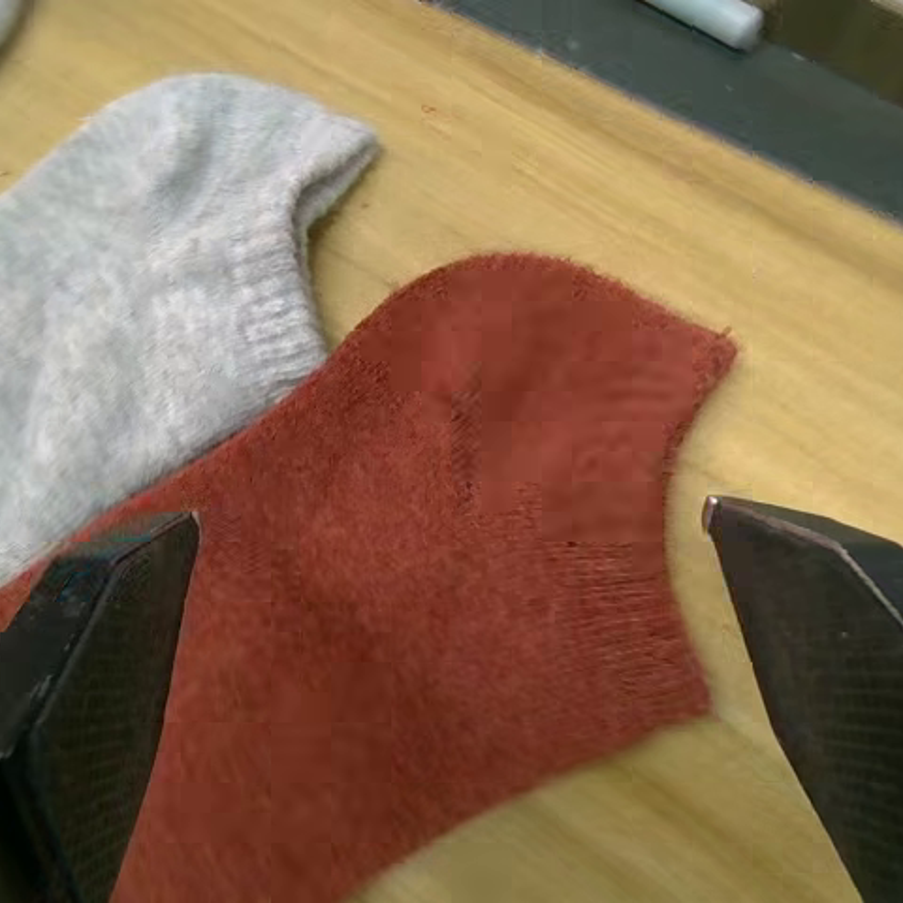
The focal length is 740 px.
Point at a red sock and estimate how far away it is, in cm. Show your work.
Pixel: (431, 621)
Endpoints: (303, 387), (511, 794)
Apparent size = √((511 − 303)² + (794 − 387)²) = 457 px
Real size ≈ 8.7 cm
Depth = focal length × real size ÷ apparent size = 740 × 8.7 ÷ 457 = 14.1 cm
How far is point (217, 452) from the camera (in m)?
0.150
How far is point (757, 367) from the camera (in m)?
0.159
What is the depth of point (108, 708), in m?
0.071
